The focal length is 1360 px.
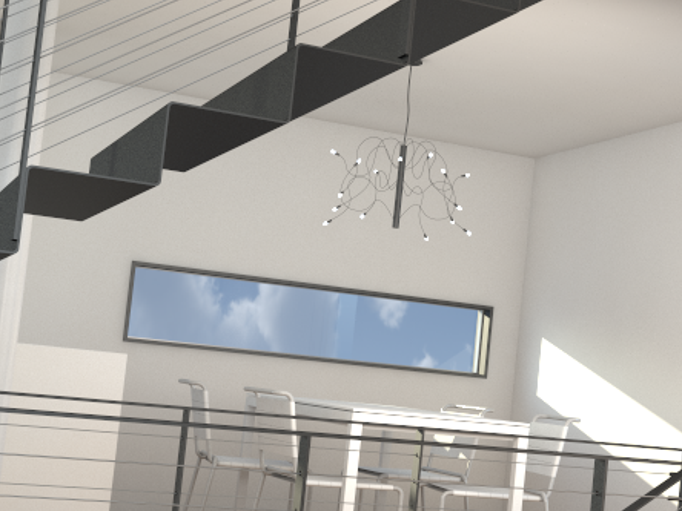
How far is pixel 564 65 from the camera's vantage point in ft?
18.2

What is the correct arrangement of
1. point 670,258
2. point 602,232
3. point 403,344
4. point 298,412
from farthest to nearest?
point 403,344
point 602,232
point 670,258
point 298,412

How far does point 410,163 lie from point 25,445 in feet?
10.5

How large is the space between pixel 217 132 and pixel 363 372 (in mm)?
4461

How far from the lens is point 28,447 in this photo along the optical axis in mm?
4942

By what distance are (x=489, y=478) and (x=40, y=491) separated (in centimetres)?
325

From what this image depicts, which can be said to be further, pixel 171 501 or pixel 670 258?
pixel 171 501

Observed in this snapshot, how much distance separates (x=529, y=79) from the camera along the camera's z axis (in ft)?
19.3

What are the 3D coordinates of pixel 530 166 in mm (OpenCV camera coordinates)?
(1088, -512, 7759)

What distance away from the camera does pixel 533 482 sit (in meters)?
7.27

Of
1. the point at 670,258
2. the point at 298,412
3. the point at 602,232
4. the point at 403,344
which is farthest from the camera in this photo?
the point at 403,344

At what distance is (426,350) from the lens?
7.58 meters

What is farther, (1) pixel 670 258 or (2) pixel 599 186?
(2) pixel 599 186

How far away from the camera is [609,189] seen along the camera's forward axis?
22.7 feet

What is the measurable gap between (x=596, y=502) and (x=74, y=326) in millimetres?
4348

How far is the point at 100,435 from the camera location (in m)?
5.10

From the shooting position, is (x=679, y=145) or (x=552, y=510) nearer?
(x=679, y=145)

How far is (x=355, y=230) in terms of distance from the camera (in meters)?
7.39

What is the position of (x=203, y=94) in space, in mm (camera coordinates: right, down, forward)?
(-688, -816, 7028)

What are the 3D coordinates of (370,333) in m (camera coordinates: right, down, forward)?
(0.17, 0.43, 7.48)

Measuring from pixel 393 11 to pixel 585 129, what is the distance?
3.93 m

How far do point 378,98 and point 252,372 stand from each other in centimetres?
159

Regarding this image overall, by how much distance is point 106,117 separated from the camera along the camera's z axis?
22.9 feet
